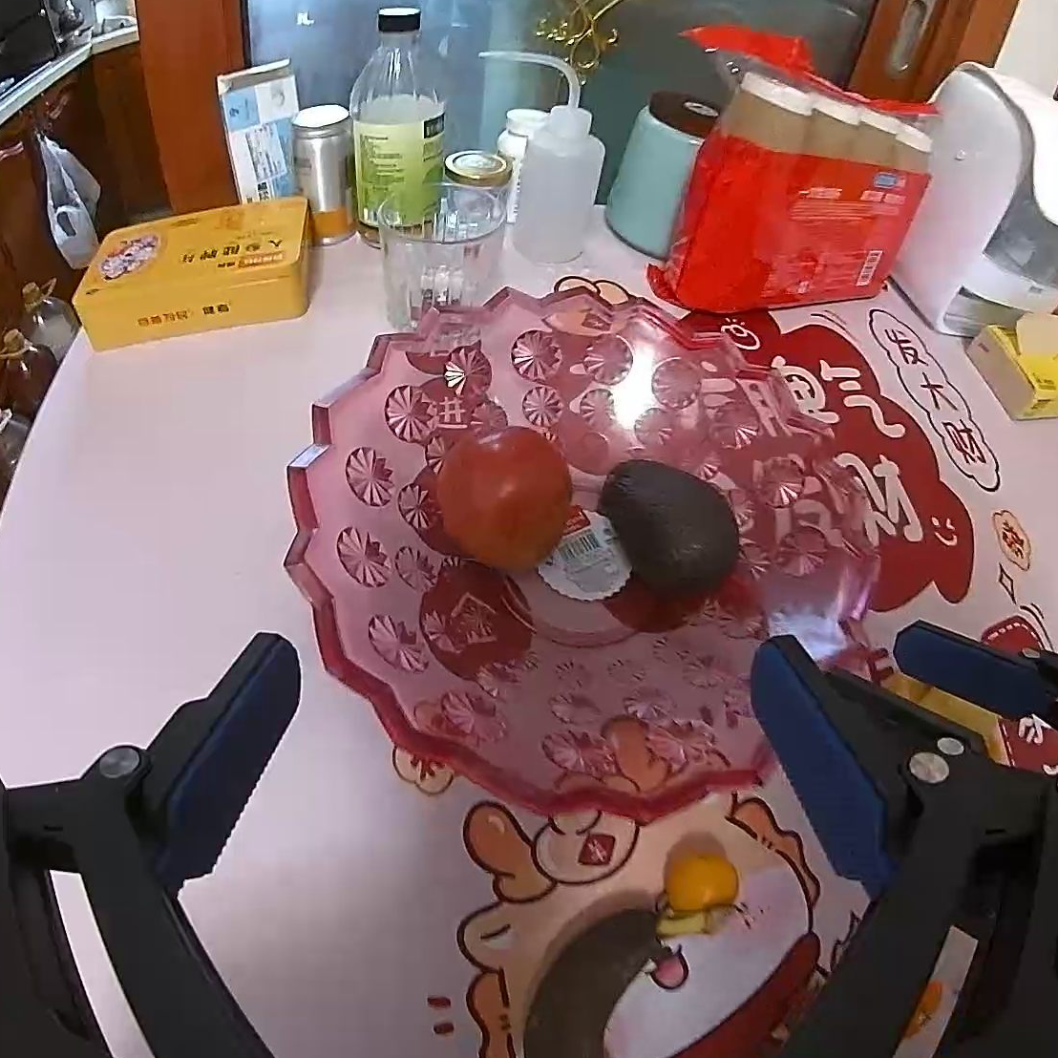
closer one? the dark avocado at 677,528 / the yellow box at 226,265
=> Checking the dark avocado at 677,528 against the yellow box at 226,265, the one with less depth is the dark avocado.
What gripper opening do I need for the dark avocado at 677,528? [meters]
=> Measured across, the dark avocado at 677,528 comes to 0.06m.
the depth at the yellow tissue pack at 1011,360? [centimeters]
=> The range from the camera to the yellow tissue pack at 1011,360 is 43cm.
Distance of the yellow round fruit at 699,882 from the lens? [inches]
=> Relative to the camera, the yellow round fruit at 699,882 sits at a depth of 8in.
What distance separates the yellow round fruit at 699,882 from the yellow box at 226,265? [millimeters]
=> The segment joining the yellow round fruit at 699,882 and the yellow box at 226,265 has a length of 447mm.
